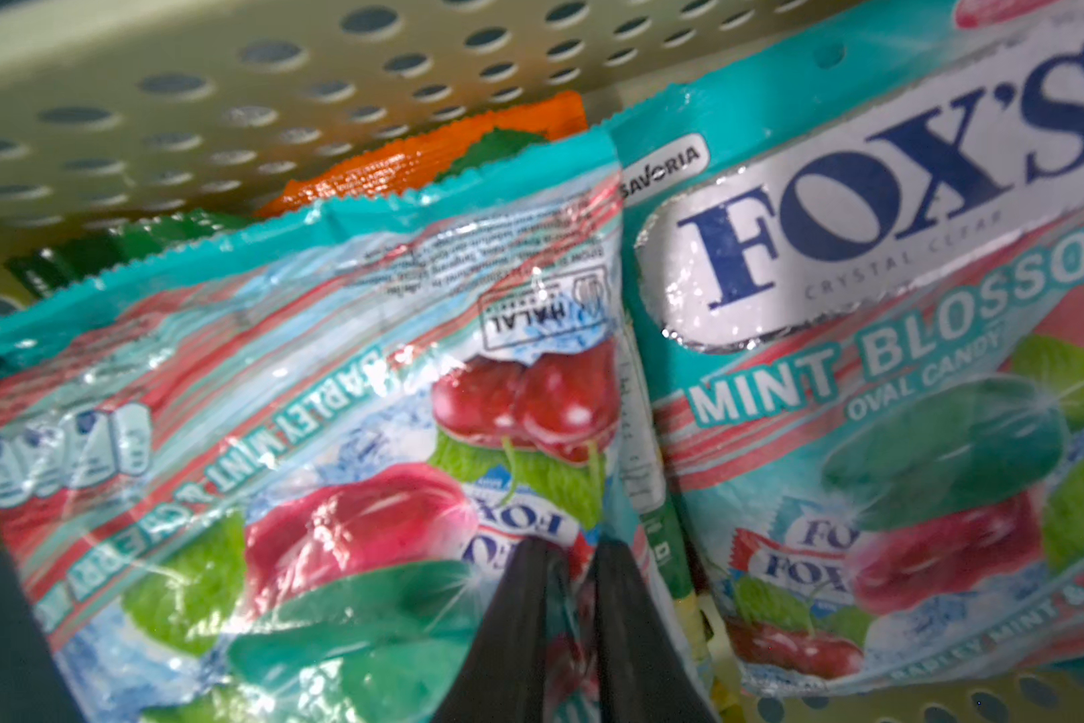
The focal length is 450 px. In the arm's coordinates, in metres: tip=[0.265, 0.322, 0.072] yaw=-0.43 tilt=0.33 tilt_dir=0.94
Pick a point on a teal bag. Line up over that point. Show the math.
Teal bag: pixel (322, 441)
Going straight down, the gripper lands at: (564, 568)
Offset right in the picture ≈ -0.052 m
Offset up in the picture ≈ 0.025 m
Picture right, in the arm's axes = (cos(yaw), sin(yaw)) = (cos(-0.43), sin(-0.43)) = (0.909, -0.417)
Picture up, in the arm's axes = (-sin(yaw), cos(yaw)) = (0.417, 0.909)
Move = offset right × picture right + offset up × picture up = -0.052 × (0.909, -0.417) + 0.025 × (0.417, 0.909) = (-0.037, 0.044) m
New position = tip + move = (0.265, 0.322) + (-0.037, 0.044) = (0.228, 0.366) m
Distance to move = √((-0.037)² + 0.044²) = 0.057 m
Already lined up (within 0.02 m)? 0.057 ≥ 0.02, so no
